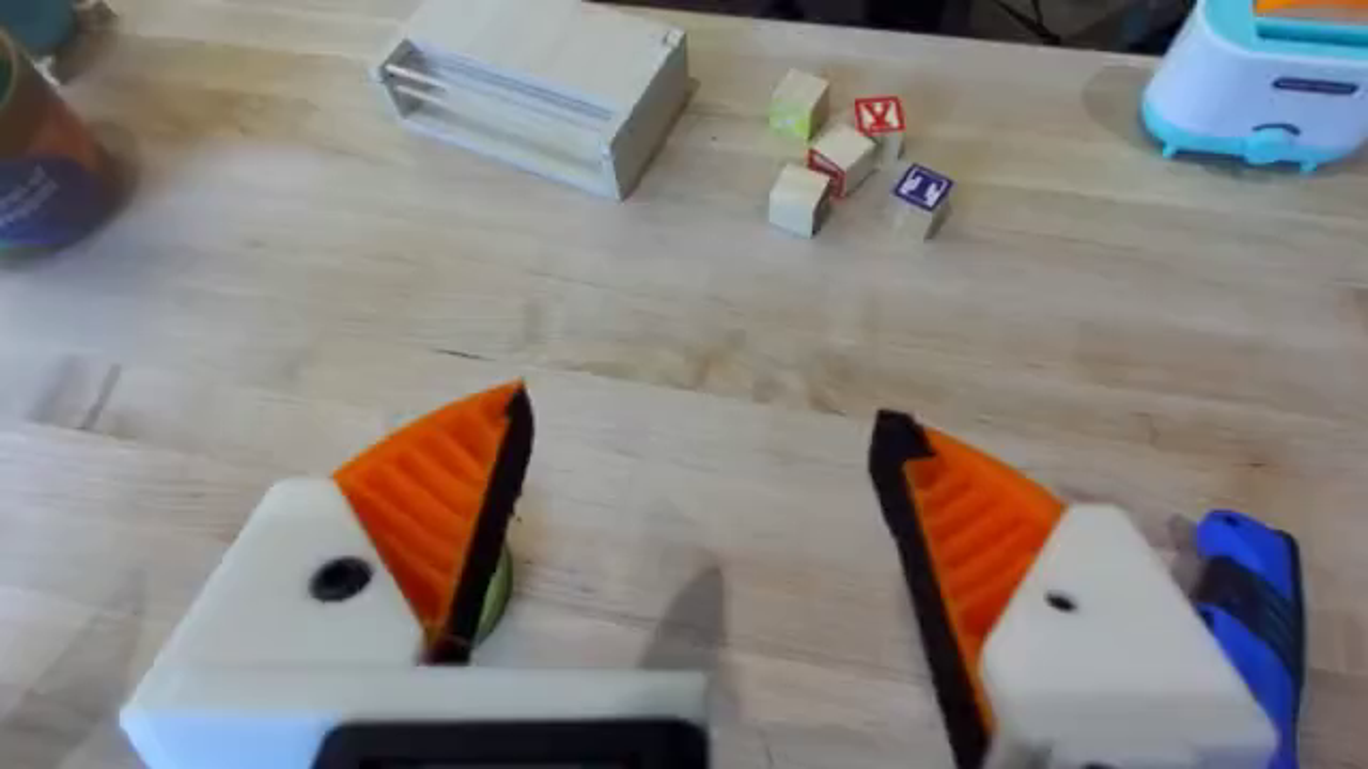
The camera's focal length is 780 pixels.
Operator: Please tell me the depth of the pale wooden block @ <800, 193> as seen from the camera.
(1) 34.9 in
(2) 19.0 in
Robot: 2
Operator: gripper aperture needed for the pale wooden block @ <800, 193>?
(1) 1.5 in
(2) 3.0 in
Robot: 1
